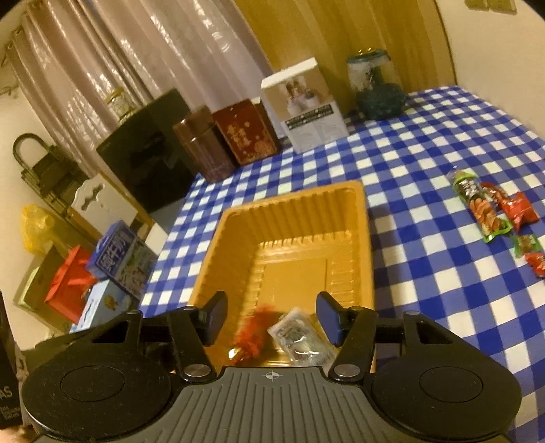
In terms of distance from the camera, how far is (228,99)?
1384 millimetres

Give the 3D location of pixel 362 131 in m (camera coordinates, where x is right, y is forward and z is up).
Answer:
(0.204, 0.513, 0.233)

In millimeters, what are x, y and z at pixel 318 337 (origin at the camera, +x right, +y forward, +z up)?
(47, 238, -102)

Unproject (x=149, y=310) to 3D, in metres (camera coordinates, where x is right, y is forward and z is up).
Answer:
(-0.227, 0.420, -0.139)

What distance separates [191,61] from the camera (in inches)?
46.76

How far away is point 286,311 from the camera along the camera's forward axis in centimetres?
30.7

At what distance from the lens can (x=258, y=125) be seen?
56.3 cm

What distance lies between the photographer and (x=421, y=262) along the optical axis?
26.1 cm

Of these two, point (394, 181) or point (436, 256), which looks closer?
point (436, 256)

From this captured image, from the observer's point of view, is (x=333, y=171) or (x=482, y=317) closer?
(x=482, y=317)

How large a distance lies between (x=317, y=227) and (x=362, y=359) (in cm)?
30.9

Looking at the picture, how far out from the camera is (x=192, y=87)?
1.31 m

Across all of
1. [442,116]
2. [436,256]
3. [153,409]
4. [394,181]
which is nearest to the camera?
[153,409]

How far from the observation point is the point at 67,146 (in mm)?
1559

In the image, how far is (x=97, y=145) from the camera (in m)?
1.54

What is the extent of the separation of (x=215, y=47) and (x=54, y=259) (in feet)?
5.16

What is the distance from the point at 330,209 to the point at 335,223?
0.02 m

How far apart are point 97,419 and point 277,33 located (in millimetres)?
689

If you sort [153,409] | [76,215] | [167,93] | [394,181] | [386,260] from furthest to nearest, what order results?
[76,215], [167,93], [394,181], [386,260], [153,409]

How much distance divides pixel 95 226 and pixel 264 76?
1.26m

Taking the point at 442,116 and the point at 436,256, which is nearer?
the point at 436,256

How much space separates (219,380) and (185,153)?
2.918ft

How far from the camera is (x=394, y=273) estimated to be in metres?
0.27
